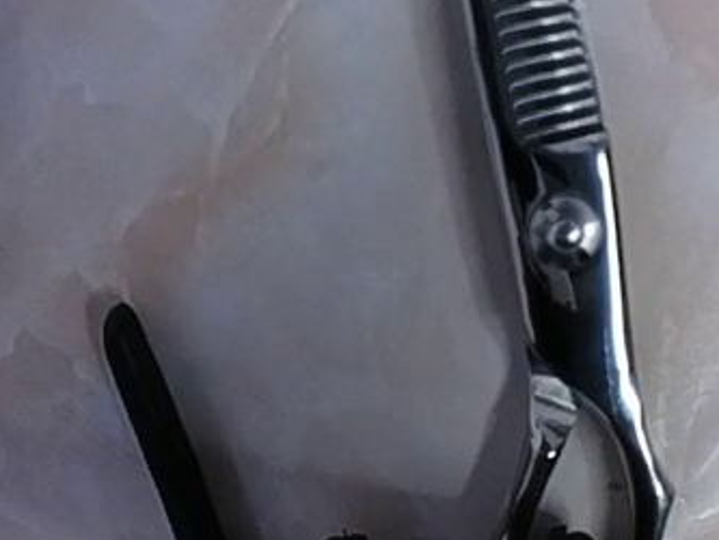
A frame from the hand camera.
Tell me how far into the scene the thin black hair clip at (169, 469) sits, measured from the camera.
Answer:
3.9 in.
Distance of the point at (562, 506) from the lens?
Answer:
3.7 in.
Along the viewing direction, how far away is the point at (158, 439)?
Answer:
3.8 in.
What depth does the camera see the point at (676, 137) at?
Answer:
3.2 in.
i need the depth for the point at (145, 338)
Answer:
3.9 in.
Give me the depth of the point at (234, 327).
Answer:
3.8 in.
